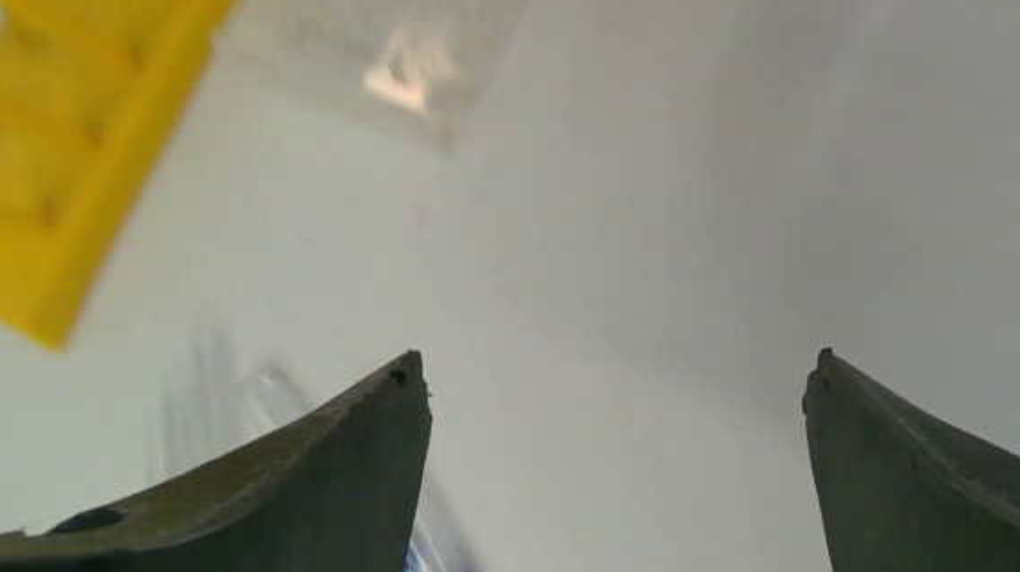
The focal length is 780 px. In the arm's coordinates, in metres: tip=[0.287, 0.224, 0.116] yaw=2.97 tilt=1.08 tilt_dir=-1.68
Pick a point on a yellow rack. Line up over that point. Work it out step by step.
Yellow rack: pixel (4, 217)
Going straight down, the gripper lands at: (656, 393)
Error right in the picture: about -0.220 m
Error up in the picture: about 0.059 m
Picture right, in the arm's axes = (cos(yaw), sin(yaw)) = (cos(2.97), sin(2.97)) = (-0.985, 0.171)
Picture up, in the arm's axes = (-sin(yaw), cos(yaw)) = (-0.171, -0.985)
Move = error right * picture right + error up * picture up = -0.220 * (-0.985, 0.171) + 0.059 * (-0.171, -0.985) = (0.207, -0.096) m
Target = tip + move = (0.287, 0.224) + (0.207, -0.096) = (0.494, 0.128) m
Length of the move = sqrt(0.207^2 + (-0.096)^2) = 0.228 m
Lined up before moving (within 0.02 m)? 0.228 >= 0.02, so no
